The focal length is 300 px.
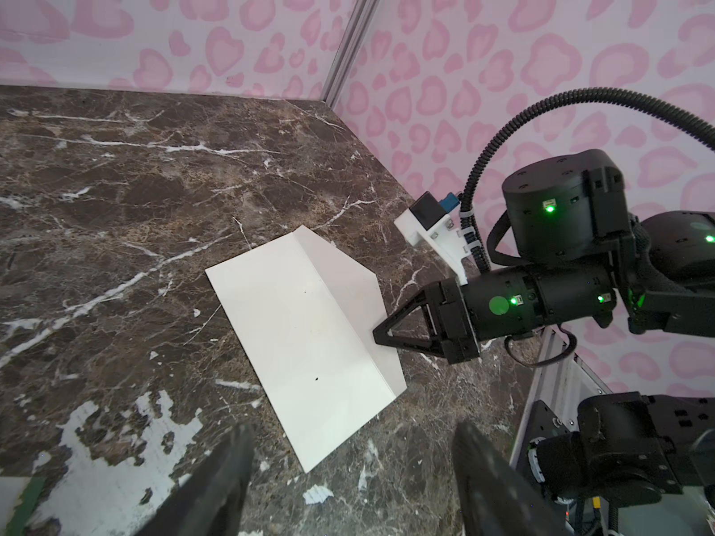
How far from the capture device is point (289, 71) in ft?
2.124

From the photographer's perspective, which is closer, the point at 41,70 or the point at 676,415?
the point at 676,415

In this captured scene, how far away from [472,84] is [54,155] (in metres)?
0.664

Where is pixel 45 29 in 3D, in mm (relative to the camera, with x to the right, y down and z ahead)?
(-381, -274, 358)

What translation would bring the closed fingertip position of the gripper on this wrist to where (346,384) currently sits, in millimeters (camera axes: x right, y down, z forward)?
(-10, 72, 243)

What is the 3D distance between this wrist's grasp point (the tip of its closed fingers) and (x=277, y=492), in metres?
0.212

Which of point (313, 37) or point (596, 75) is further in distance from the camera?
point (313, 37)

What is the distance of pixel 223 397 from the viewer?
0.891 feet

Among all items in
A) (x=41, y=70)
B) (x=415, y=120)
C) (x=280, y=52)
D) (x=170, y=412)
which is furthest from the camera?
(x=415, y=120)

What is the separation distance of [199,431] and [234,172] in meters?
0.330

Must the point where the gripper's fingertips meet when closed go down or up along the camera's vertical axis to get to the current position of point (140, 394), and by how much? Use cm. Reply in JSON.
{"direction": "down", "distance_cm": 4.6}

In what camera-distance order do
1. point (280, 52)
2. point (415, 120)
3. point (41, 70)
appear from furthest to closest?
point (415, 120)
point (280, 52)
point (41, 70)

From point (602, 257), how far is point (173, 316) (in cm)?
37.6

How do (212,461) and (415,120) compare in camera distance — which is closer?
(212,461)

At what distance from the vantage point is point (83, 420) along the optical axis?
21.8 centimetres

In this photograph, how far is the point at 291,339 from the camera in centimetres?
33.5

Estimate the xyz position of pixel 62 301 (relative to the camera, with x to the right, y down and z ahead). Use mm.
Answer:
(-253, 27, 252)

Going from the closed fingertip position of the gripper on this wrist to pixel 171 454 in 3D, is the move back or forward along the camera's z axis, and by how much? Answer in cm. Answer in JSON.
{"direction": "forward", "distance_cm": 13.8}

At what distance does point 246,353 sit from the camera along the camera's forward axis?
0.303m

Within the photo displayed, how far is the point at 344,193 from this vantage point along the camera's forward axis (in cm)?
55.6

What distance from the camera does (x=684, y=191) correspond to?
1.574 ft

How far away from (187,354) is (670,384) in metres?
0.797

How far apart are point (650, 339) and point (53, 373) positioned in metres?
0.838

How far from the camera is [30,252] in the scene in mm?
261

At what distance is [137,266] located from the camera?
29.9 cm

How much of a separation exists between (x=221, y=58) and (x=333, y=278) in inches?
17.07

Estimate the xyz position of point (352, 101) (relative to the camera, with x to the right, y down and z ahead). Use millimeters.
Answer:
(-14, -394, 759)
